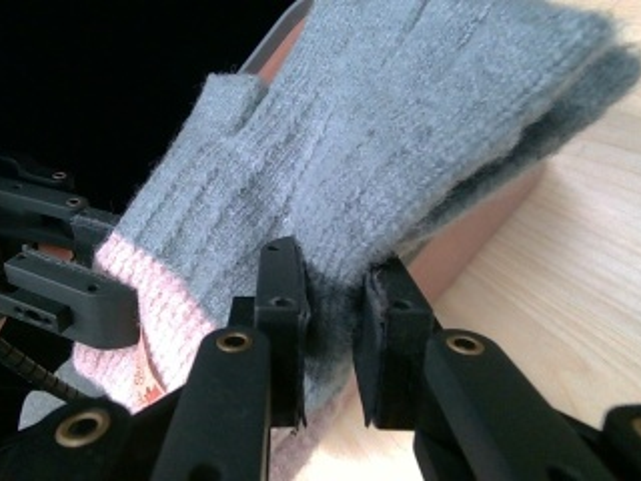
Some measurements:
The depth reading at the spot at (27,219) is 15.8 cm.
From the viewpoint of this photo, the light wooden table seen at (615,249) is 23.4 cm away.
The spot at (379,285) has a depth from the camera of 8.3 cm.
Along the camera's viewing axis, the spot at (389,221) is 8.7 cm out.
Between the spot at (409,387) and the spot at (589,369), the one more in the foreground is the spot at (409,387).
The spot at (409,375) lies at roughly 7.6 cm from the camera.
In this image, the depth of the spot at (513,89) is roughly 8.0 cm.
